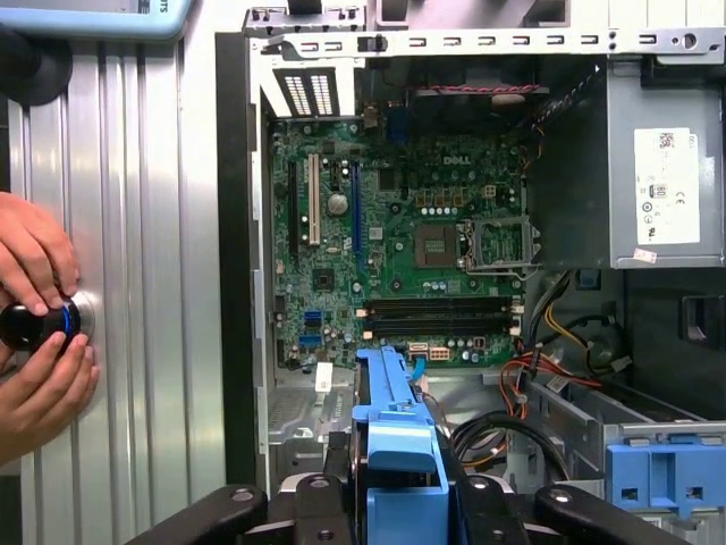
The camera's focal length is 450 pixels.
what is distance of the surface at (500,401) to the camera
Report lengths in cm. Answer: The surface at (500,401) sits about 45.5 cm away.
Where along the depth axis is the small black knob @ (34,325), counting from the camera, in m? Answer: I'd say 0.410 m.
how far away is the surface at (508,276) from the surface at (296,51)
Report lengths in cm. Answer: approx 28.1 cm
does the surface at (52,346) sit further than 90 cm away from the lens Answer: no
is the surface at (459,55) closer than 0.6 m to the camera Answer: yes
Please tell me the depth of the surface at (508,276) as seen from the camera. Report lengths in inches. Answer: Close to 17.3 in.
